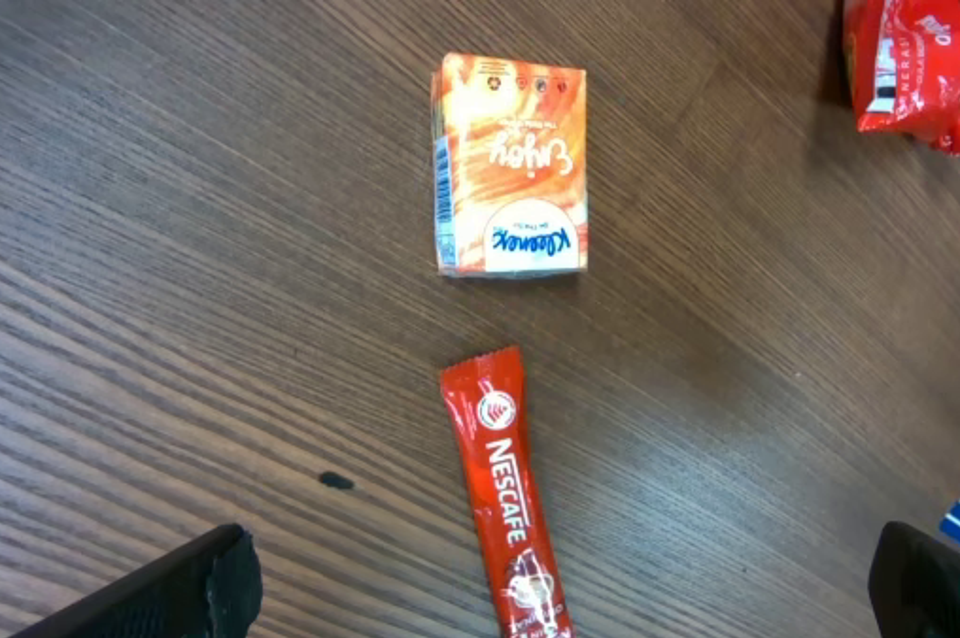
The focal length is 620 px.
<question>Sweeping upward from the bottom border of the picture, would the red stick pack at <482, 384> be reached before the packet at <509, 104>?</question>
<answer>Yes</answer>
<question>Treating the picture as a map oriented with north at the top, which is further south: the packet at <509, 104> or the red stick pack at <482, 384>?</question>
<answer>The red stick pack</answer>
